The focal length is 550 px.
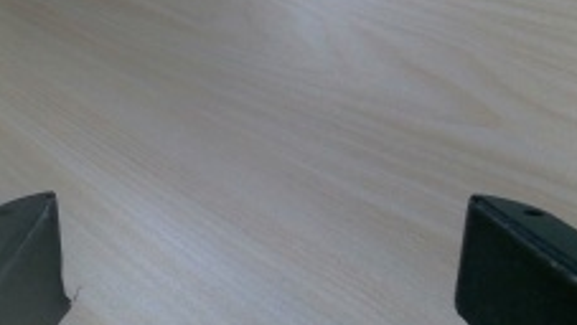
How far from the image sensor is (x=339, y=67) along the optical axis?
0.219 m

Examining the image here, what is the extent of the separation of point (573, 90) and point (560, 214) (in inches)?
2.07

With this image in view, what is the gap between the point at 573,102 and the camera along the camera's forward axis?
19.9 cm

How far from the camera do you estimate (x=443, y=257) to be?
165mm

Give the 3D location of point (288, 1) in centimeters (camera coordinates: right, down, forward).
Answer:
(-0.1, -7.0, 24.8)

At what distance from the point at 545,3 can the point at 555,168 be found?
0.082 metres

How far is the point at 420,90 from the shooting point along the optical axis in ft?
0.681

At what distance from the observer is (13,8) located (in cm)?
26.6

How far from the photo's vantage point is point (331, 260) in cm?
16.6

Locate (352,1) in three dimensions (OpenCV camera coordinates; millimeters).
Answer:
(26, -68, 244)

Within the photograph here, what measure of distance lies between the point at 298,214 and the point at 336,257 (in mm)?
19

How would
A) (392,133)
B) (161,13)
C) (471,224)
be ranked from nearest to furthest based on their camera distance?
1. (471,224)
2. (392,133)
3. (161,13)

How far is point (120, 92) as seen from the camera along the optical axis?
22.0 centimetres

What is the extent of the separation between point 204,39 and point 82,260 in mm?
111

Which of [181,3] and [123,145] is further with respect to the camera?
[181,3]

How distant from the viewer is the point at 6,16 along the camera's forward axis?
26.3 cm

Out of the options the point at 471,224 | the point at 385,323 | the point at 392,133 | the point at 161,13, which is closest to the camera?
the point at 471,224

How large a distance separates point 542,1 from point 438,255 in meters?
0.125

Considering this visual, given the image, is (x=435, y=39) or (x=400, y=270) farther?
(x=435, y=39)

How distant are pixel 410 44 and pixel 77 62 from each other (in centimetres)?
13.9

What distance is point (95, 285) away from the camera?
165 mm

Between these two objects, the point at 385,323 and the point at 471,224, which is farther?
the point at 385,323

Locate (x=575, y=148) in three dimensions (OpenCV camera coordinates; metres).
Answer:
(0.089, -0.004, 0.187)
